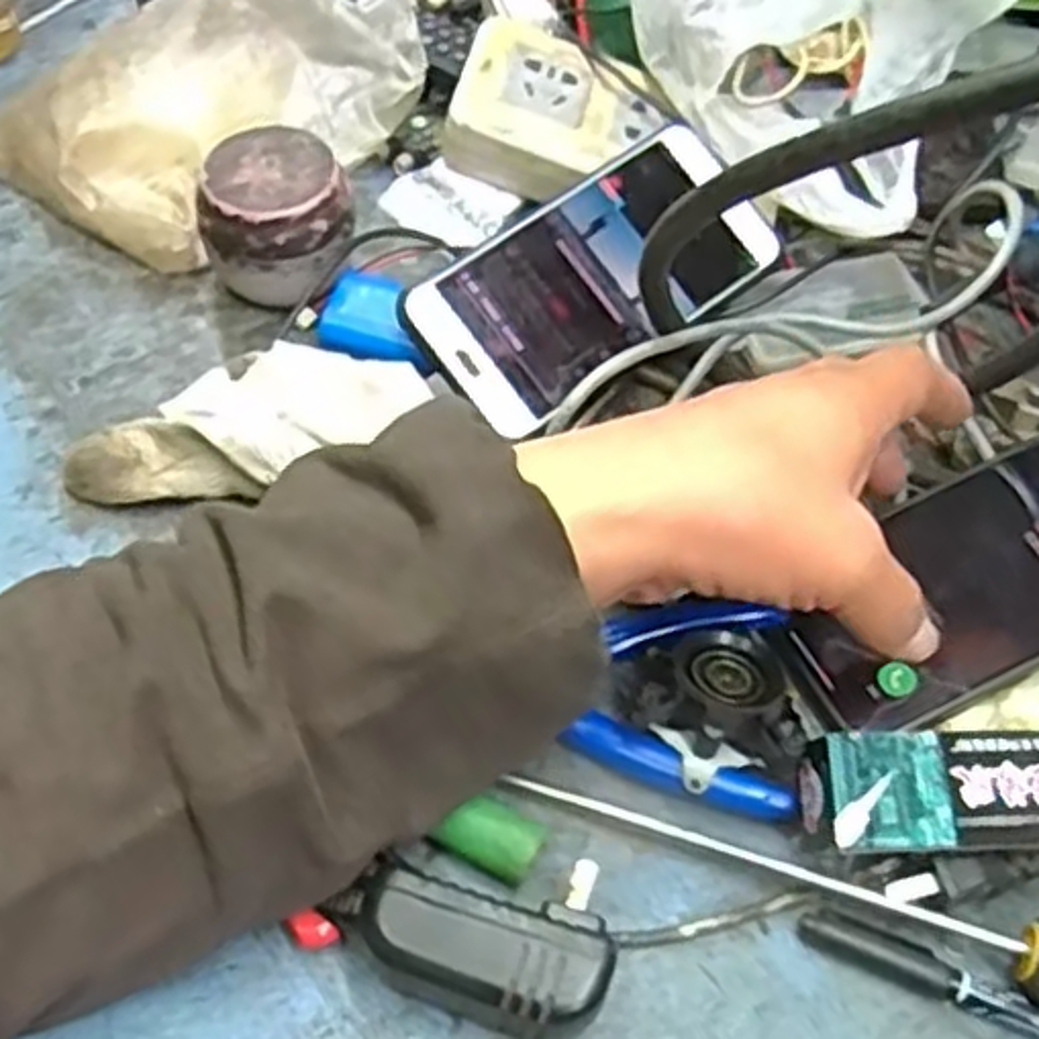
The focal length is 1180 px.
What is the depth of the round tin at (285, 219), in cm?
48.2
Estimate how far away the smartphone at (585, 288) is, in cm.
47.7
